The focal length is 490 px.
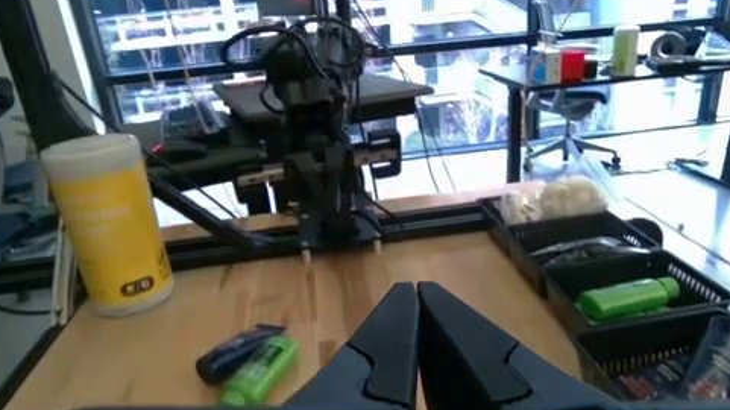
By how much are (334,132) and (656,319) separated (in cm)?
36.3

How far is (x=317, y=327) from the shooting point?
571 mm

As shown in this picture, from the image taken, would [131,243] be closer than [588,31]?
Yes

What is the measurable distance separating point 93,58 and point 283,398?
3594 millimetres

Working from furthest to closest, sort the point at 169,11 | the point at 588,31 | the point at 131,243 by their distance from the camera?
the point at 588,31 > the point at 169,11 > the point at 131,243

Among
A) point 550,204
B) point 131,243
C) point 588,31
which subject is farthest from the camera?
point 588,31

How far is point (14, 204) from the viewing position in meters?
2.271

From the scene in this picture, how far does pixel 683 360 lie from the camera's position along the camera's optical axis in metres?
0.426

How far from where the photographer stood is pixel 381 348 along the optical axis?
73 mm

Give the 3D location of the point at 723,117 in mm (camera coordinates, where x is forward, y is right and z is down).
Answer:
(3791, 2810, -684)

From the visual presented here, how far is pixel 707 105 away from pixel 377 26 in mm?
2663

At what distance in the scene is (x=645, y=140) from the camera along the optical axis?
3.720 meters

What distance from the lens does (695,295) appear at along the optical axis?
49.8 cm

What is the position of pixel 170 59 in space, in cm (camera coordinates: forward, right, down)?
(345.3, -134.4, -100.3)

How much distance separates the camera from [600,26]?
360.8 centimetres

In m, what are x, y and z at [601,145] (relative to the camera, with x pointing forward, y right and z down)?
(3.654, 1.774, -0.448)

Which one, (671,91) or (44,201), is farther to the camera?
(671,91)

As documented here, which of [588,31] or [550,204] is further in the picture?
[588,31]

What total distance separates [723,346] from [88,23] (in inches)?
150.69

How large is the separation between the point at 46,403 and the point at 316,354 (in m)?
0.271

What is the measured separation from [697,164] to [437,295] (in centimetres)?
382.3

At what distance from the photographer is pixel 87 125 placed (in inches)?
25.87

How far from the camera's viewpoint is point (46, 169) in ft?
1.857
